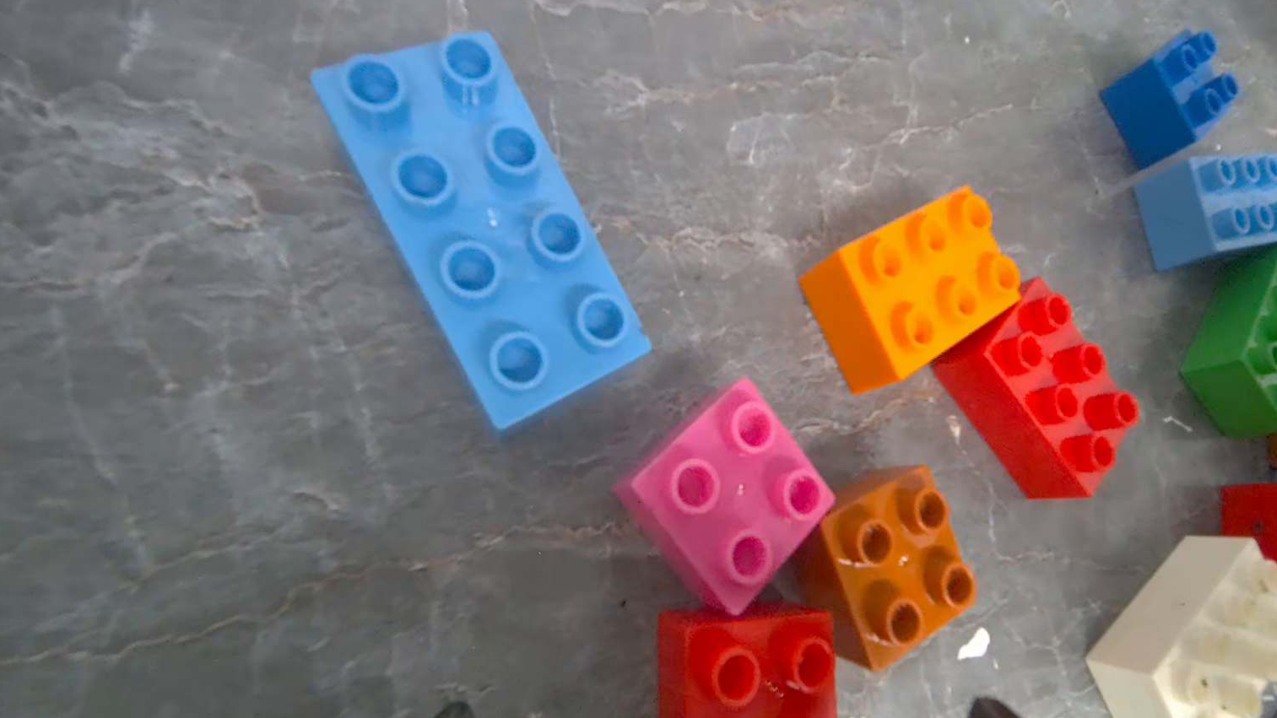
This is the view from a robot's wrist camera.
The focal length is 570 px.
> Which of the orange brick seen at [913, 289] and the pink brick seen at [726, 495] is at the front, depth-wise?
The pink brick
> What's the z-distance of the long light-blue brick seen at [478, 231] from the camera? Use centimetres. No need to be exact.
10 centimetres
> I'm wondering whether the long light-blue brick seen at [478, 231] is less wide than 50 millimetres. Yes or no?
Yes
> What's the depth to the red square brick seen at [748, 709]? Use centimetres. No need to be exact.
10 centimetres
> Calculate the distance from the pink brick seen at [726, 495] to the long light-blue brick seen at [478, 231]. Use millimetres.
64 millimetres
